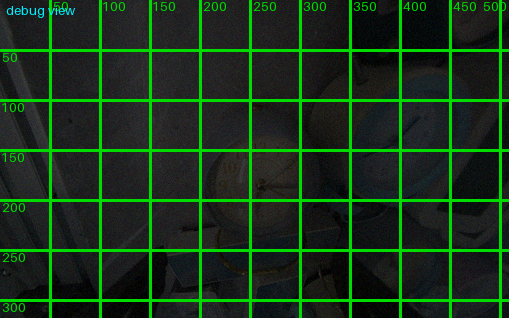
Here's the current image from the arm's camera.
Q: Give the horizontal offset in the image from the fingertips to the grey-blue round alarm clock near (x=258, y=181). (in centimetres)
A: 0.6 centimetres to the right.
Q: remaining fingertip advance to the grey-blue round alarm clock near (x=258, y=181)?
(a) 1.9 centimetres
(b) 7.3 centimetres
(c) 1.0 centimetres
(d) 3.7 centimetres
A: (d)
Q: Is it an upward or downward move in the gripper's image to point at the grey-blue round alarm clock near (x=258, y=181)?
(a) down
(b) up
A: (b)
